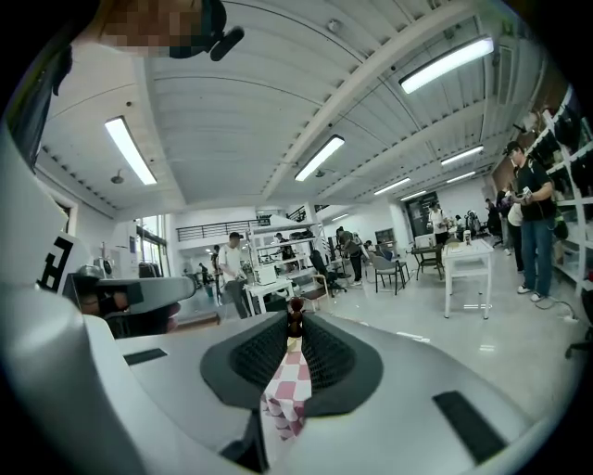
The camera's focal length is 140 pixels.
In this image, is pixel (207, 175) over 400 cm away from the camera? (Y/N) N.
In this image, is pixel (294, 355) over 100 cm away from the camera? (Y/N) N.
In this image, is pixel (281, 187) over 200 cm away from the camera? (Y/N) Y.
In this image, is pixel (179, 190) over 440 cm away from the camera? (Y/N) N.
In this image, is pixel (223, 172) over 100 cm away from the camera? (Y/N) Y.
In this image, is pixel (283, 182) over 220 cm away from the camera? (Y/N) Y.
